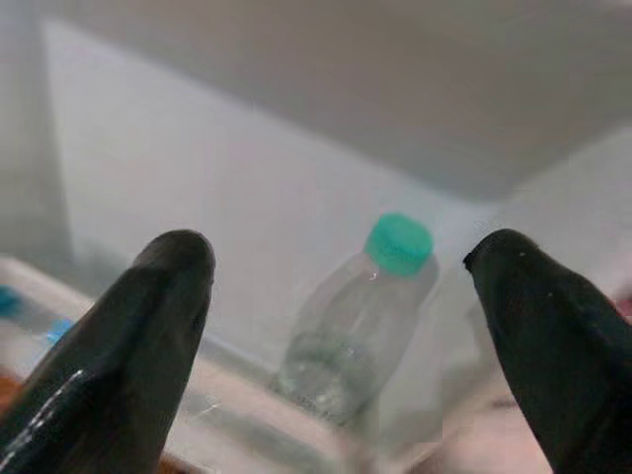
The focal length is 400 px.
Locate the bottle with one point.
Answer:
(355,331)

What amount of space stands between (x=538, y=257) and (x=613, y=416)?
31mm

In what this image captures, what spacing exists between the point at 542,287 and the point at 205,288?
68mm

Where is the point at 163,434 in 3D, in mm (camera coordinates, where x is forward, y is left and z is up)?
(74, 28, -37)

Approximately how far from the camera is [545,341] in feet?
0.23

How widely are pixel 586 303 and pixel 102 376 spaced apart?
7.6 cm

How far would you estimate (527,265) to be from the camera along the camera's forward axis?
0.08 m

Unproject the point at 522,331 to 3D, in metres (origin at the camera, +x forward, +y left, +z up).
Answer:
(0.078, -0.041, -0.020)

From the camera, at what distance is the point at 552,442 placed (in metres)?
0.07

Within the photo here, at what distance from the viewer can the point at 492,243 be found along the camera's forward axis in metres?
0.09

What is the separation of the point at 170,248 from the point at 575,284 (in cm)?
7.7

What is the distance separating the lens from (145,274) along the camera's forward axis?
0.07 metres

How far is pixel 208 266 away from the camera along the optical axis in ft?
0.30

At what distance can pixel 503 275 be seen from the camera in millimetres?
87

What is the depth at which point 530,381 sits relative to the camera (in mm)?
76

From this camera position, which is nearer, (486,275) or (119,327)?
(119,327)
